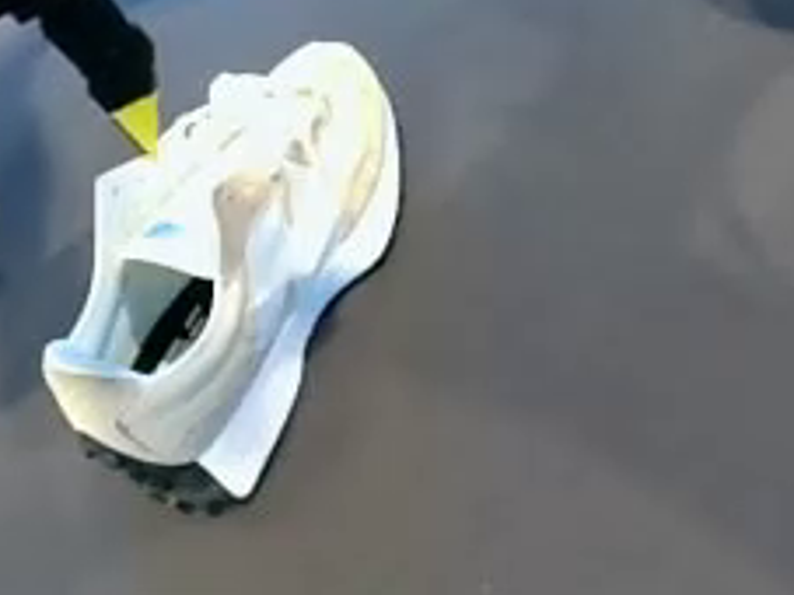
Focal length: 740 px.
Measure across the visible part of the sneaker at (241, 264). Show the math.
Actual size ≈ 13.7 cm
Edge pixels: (97, 185), (327, 312)
Size in pixels = √((327 - 97)² + (312 - 185)²) = 263 px
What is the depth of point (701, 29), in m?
0.388
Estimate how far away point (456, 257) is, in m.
0.395
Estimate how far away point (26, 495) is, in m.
0.450
